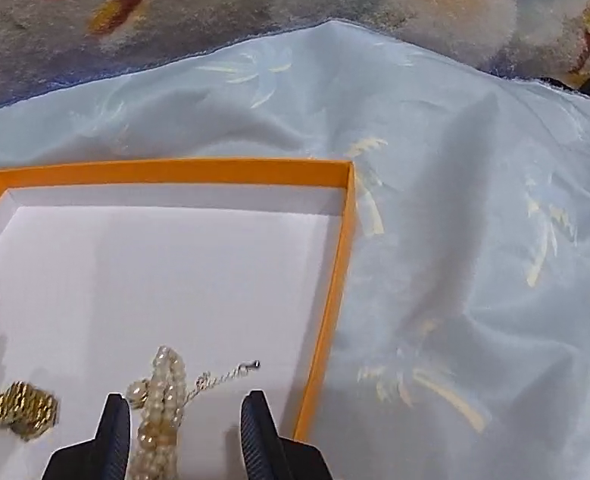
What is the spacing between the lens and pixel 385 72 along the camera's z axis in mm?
215

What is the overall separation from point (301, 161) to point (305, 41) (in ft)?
0.274

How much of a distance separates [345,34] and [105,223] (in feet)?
0.522

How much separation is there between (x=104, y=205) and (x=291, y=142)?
105 millimetres

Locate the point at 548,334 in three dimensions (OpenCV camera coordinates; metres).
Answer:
(0.099, 0.032, 0.158)

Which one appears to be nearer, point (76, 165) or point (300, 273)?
point (300, 273)

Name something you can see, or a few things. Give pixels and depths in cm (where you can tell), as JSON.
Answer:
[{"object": "pearl necklace", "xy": [157, 452]}, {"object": "gold watch", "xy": [17, 410], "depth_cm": 16.5}, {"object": "blue cloth", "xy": [561, 315], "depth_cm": 16.2}, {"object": "orange box", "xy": [339, 270], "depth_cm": 16.7}]

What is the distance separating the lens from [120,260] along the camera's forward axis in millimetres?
211

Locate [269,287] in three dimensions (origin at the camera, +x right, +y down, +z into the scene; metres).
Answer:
(-0.010, 0.019, 0.190)

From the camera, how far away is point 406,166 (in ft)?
0.660

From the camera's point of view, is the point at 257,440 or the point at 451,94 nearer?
the point at 257,440

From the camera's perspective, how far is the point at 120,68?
0.265 metres

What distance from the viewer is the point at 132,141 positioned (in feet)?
0.762

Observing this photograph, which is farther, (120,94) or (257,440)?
(120,94)

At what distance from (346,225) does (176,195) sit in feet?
0.300

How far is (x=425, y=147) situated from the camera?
20.1 cm

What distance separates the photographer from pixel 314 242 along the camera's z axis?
19.9 centimetres

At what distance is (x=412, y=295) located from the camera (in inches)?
7.22
